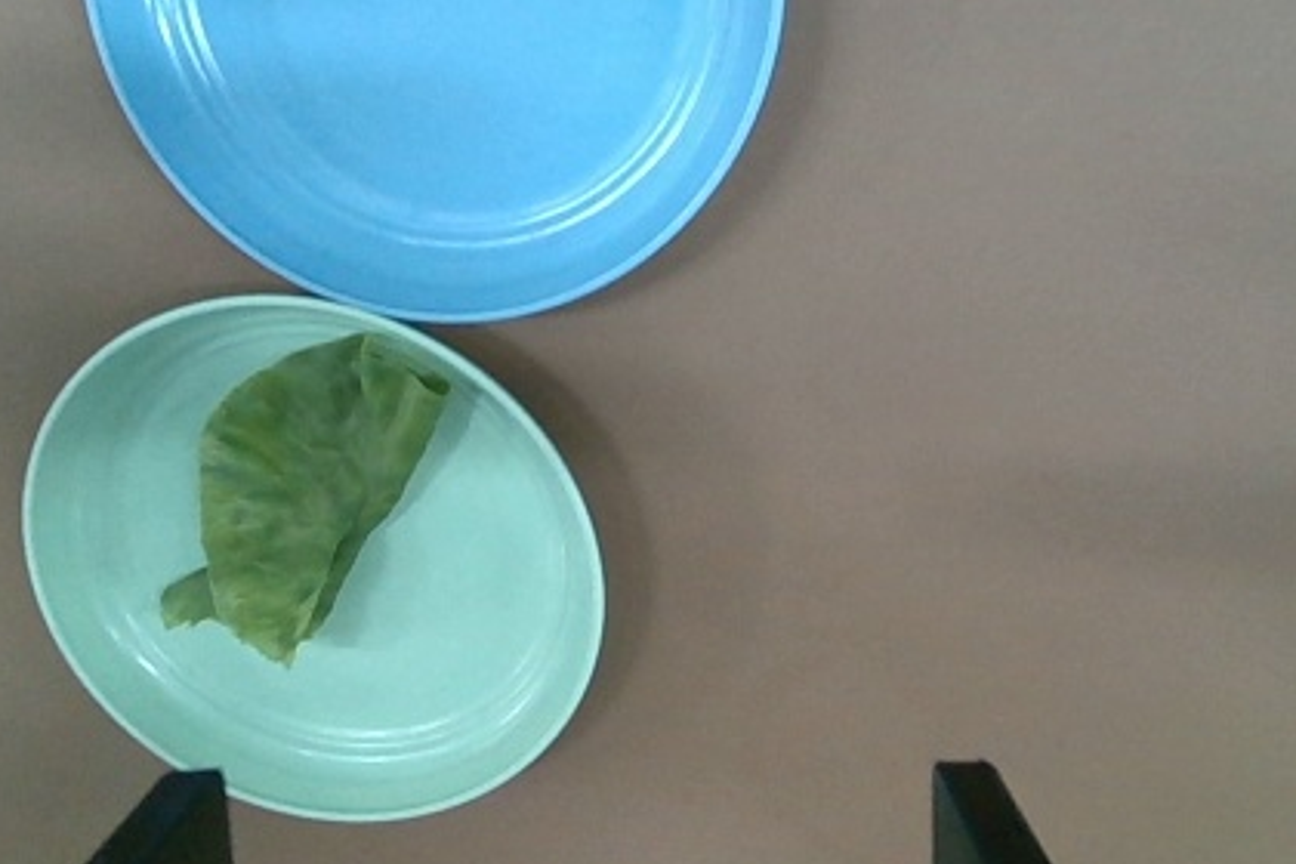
Please give distance of the mint plate located at (482,649) from the lettuce located at (300,482).
A: 127 mm
B: 274 mm
C: 187 mm
D: 86 mm
D
What distance separates the mint plate located at (482,649) from the camera?
A: 413 mm
B: 194 mm
C: 880 mm
A
Can the hand, opened 30 mm, get around the lettuce located at (300,482)?
A: No
B: Yes
A
How long is the lettuce located at (300,482), measured along its longest visible side?
A: 113 mm
B: 54 mm
A
Camera-to-lettuce located at (300,482) range?
A: 721 mm
B: 385 mm
C: 205 mm
B
